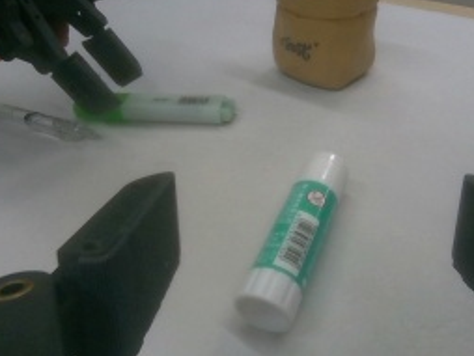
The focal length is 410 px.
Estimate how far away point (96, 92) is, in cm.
26.5
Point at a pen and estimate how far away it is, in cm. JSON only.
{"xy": [60, 127], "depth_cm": 29.8}
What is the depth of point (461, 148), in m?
0.263
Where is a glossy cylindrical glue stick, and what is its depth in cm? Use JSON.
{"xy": [269, 295], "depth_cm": 16.0}
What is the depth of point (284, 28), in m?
0.318
